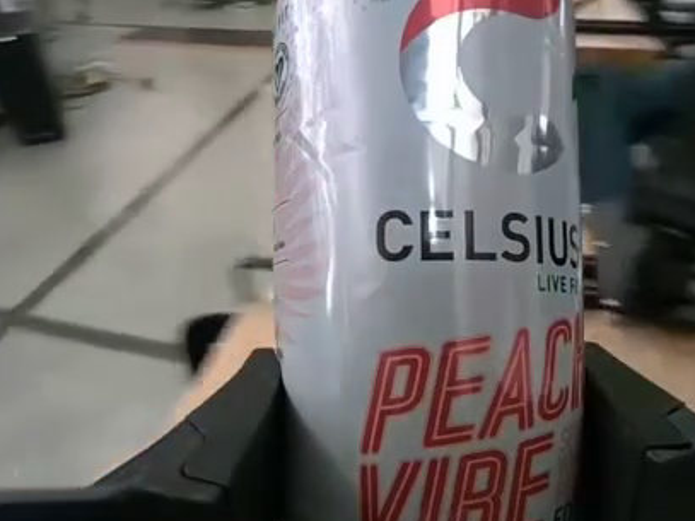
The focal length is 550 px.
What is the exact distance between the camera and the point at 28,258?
85.91 inches

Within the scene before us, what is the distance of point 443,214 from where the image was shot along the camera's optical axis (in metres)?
0.084

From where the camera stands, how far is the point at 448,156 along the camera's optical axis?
0.085 m

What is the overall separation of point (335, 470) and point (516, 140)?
57mm

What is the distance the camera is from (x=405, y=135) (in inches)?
3.39

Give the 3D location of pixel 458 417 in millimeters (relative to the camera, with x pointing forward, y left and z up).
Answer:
(80, -16, -23)

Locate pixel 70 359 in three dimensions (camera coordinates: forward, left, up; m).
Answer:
(1.724, 0.875, -0.313)

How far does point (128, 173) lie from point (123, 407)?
1.540m

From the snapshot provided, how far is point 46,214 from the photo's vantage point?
2453 mm

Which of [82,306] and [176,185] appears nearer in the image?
[82,306]

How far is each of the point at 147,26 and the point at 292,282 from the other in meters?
5.467

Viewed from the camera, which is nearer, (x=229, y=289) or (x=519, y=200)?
(x=519, y=200)

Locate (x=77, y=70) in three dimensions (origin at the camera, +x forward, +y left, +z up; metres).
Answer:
(3.746, 1.819, 1.277)

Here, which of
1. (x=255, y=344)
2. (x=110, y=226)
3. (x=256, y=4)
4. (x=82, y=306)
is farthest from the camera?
(x=256, y=4)

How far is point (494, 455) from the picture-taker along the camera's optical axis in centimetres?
6.8

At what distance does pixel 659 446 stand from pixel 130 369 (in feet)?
5.893

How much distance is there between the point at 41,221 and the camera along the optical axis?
2413mm

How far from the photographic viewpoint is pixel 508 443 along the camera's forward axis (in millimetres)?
67

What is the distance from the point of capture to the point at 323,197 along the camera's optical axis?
89mm

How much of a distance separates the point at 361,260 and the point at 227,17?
533.8 cm

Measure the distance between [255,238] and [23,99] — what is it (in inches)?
67.84

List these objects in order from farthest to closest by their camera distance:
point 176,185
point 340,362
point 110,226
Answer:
point 176,185, point 110,226, point 340,362
